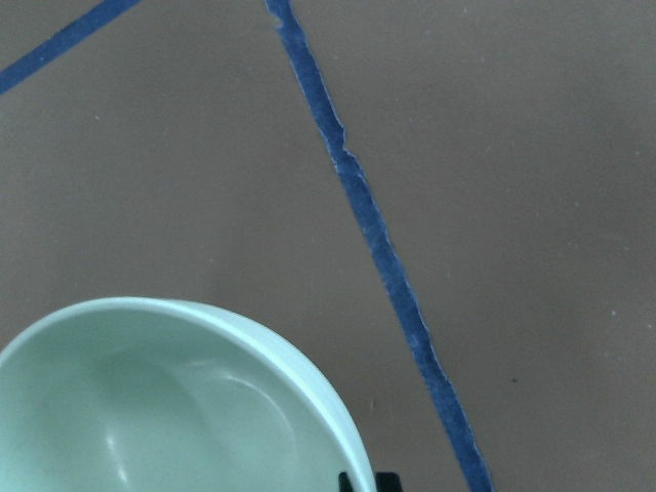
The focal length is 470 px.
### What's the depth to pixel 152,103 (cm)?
21.1 cm

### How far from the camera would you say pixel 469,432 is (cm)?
18.6 cm

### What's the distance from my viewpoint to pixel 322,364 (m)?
0.200 m

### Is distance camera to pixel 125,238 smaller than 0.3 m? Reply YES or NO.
YES

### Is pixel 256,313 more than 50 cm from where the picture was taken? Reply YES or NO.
NO

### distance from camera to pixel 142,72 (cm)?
21.1 cm

